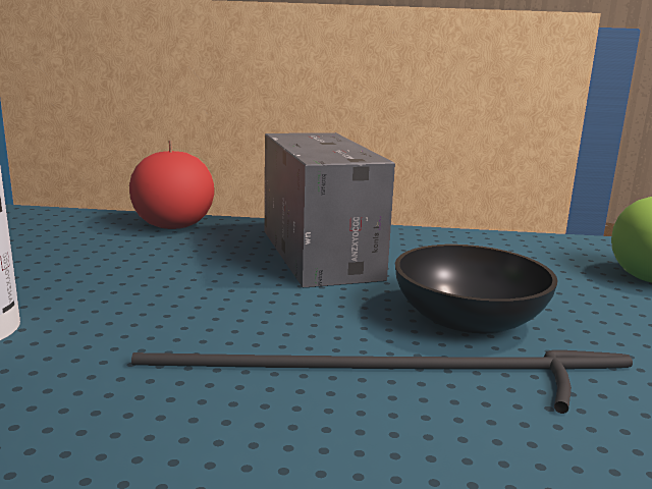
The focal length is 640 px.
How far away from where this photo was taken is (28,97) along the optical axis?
861 millimetres

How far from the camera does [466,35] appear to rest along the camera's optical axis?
2.612 ft

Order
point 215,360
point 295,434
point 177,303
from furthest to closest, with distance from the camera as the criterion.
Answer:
1. point 177,303
2. point 215,360
3. point 295,434

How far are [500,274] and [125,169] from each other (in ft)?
1.990

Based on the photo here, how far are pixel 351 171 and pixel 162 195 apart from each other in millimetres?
185

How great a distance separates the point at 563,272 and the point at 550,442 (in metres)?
0.240

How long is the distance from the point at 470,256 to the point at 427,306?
89 millimetres

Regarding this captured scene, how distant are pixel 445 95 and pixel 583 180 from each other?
3.537 ft

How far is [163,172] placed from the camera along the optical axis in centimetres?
53.9

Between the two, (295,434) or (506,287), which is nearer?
(295,434)

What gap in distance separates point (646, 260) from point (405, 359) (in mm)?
228

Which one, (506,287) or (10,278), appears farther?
(506,287)

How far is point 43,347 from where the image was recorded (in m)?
0.359

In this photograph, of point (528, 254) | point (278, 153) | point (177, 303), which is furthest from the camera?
point (528, 254)

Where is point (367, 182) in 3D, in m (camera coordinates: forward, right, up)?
(0.443, 0.029, 0.043)

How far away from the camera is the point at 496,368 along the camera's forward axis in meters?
0.351

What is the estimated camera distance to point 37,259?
1.616 feet

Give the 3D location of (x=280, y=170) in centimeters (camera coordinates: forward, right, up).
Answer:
(49.8, -3.5, 5.8)

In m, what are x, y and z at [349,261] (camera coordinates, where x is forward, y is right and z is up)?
(0.459, 0.017, -0.012)

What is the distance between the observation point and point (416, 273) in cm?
43.7

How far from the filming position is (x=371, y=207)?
0.450 metres

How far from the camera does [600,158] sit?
5.661ft
